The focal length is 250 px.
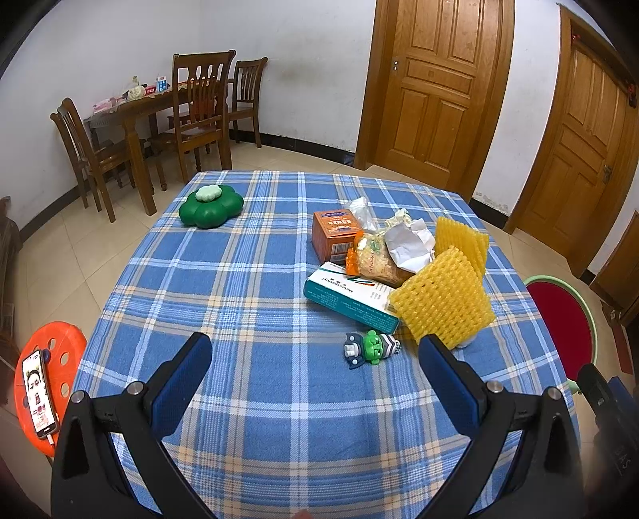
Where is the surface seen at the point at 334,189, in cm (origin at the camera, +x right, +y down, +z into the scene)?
(3.2, -12.9, 41.4)

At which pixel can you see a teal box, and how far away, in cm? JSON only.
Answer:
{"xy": [352, 298], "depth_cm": 20.7}

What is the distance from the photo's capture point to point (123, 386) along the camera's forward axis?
0.487 ft

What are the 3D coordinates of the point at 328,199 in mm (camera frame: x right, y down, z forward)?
(19, -103, 385)

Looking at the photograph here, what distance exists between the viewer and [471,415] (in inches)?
2.18

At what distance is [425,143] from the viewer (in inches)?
66.24

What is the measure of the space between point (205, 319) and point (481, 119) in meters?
2.04

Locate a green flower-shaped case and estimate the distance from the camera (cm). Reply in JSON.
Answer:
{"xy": [211, 206], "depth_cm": 30.6}

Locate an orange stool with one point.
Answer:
[52, 375]

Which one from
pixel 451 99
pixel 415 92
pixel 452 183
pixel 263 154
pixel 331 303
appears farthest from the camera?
pixel 263 154

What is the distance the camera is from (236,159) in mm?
1956

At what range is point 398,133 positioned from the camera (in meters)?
1.75

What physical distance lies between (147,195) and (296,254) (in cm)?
142.5

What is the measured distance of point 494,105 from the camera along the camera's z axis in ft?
3.44

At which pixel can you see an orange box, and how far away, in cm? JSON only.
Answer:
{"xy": [336, 234], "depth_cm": 24.8}

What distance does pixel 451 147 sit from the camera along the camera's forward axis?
1.58 m

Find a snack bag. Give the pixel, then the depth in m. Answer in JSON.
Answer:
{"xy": [376, 262], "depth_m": 0.228}

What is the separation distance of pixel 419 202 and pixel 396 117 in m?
1.72

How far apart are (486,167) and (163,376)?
6.338ft

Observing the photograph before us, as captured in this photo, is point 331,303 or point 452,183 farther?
point 452,183

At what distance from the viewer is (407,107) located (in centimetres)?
157.2

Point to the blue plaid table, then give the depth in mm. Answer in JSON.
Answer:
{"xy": [256, 280], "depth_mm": 255}

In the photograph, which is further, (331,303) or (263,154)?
(263,154)
